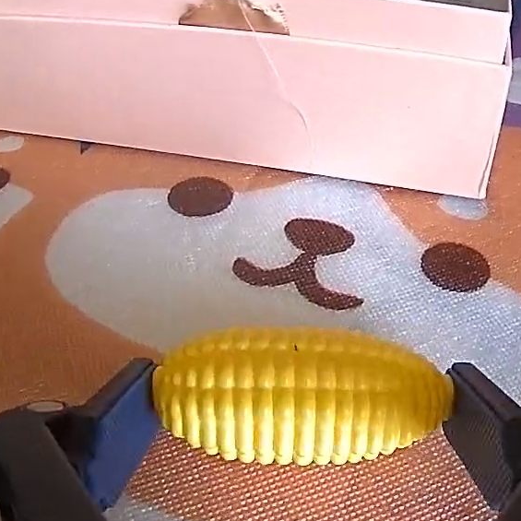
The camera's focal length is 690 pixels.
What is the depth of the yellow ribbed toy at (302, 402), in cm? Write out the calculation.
True span: about 2.5 cm
Opposite edges: (302, 326), (302, 466)
Span in pixels = 466 - 326 = 140 px
Depth = focal length * true span / span in pixels = 690 * 2.5 / 140 = 12.3 cm
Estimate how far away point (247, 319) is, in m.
0.189
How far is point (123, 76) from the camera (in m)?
0.233
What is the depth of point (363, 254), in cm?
21.2
